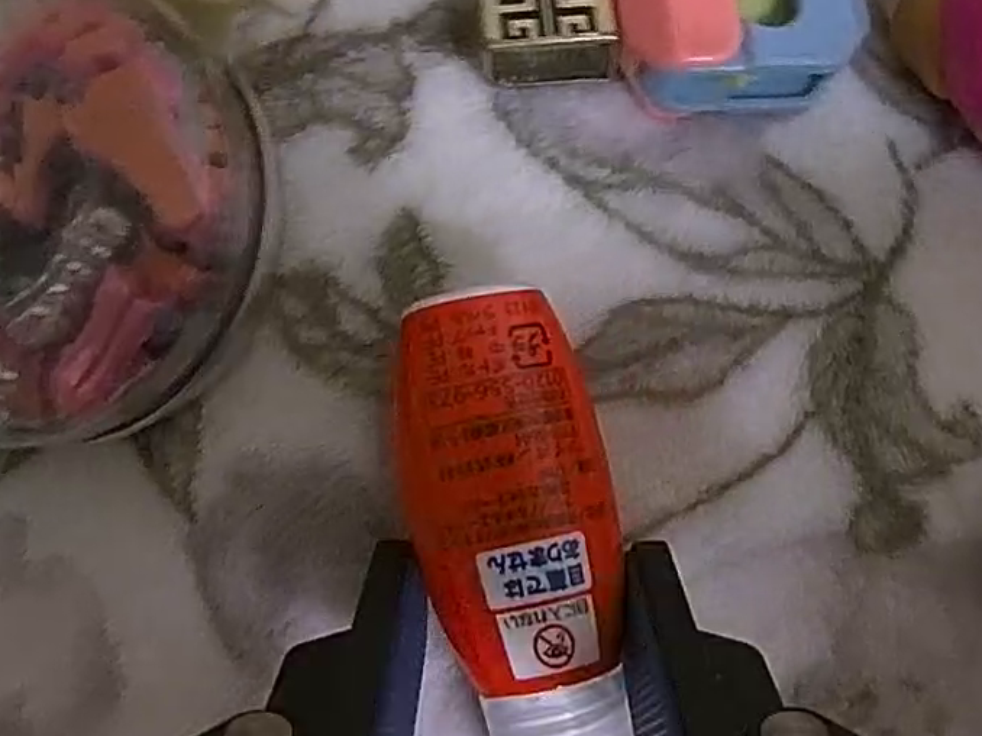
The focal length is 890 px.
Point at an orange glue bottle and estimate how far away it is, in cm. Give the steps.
Location: (503, 473)
Edge pixels: (426, 582), (622, 543)
Apparent size = √((622 − 426)² + (582 − 543)²) = 200 px
Actual size ≈ 2.6 cm
Distance = focal length × actual size ÷ apparent size = 890 × 2.6 ÷ 200 = 11.6 cm
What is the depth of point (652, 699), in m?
0.09
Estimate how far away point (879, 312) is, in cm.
13.5
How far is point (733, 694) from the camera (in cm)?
8.5
